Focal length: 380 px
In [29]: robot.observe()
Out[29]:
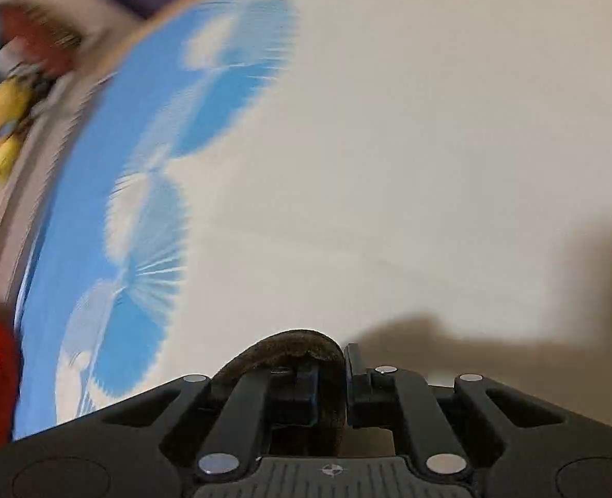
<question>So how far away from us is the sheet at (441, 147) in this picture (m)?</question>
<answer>0.173 m</answer>
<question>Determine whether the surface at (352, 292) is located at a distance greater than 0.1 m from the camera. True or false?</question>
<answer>true</answer>
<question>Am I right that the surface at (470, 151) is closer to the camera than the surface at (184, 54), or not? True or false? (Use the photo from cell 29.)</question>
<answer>true</answer>
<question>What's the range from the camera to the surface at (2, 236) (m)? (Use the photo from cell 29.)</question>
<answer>0.955 m</answer>
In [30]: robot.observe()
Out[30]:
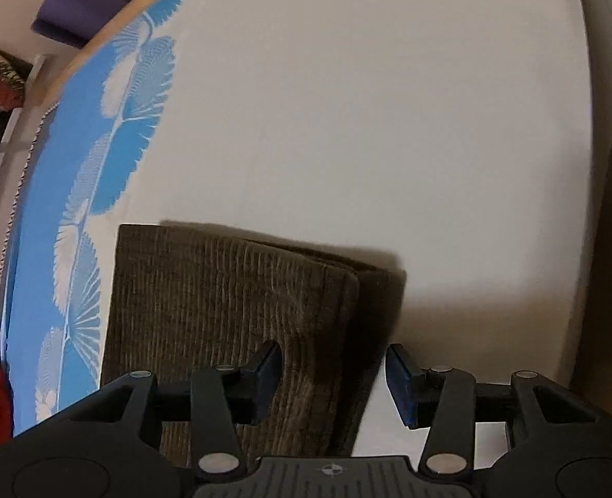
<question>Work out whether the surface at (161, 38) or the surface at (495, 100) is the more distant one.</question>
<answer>the surface at (161, 38)</answer>
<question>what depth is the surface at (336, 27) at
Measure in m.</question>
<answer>0.243 m</answer>
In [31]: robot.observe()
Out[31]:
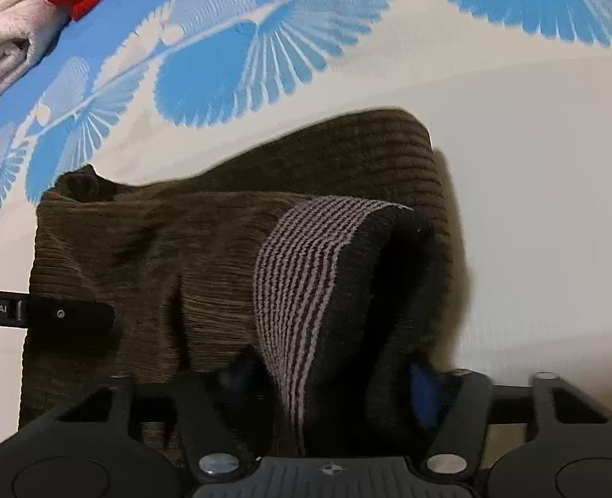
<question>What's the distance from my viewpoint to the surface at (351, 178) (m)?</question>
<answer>0.168 m</answer>
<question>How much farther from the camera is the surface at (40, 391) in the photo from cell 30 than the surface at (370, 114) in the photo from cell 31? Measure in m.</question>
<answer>0.364 m</answer>
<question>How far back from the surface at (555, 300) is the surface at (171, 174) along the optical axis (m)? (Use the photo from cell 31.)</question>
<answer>0.144 m</answer>
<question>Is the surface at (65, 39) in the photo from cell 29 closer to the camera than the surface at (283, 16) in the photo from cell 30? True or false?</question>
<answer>false</answer>
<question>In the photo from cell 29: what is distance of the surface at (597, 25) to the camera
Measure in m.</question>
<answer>0.128 m</answer>
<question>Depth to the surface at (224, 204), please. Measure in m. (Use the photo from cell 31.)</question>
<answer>0.188 m</answer>
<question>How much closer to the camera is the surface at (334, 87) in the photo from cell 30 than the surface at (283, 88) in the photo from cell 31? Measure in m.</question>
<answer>0.054 m</answer>
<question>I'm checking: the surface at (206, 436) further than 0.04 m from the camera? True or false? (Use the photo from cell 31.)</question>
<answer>true</answer>
